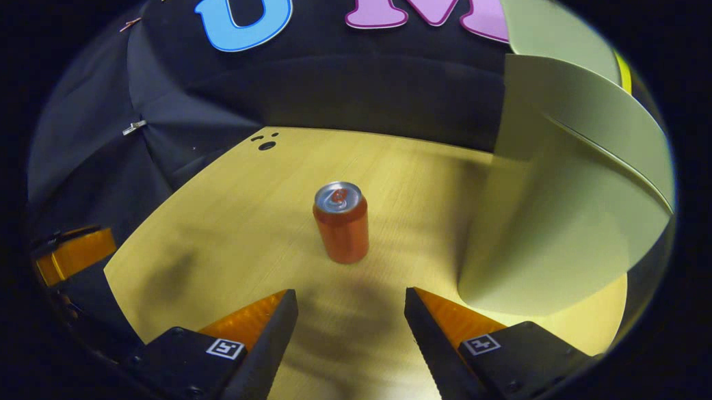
the spot at 418,174 camera distance (m): 0.437
further back: the spot at 310,153 or the spot at 202,164: spot at 202,164
depth reading for the spot at 500,283 (m): 0.166
distance from the spot at 310,153 to the spot at 416,267 (m): 0.407
